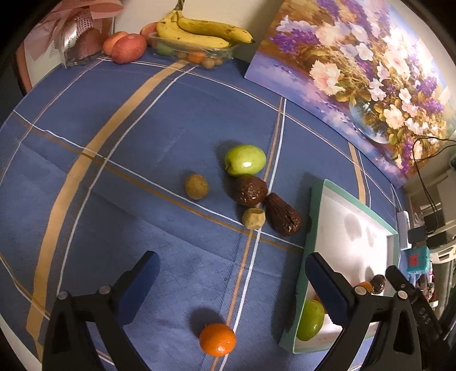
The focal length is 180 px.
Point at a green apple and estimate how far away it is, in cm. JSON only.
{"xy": [244, 159], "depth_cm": 18.7}
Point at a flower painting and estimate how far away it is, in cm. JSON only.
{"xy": [355, 81], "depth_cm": 23.1}
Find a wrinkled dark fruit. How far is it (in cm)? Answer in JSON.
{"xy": [285, 219], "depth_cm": 18.6}
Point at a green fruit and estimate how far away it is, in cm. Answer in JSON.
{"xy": [312, 317], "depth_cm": 14.4}
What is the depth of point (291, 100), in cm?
31.7
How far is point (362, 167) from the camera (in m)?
0.328
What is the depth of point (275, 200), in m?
0.198
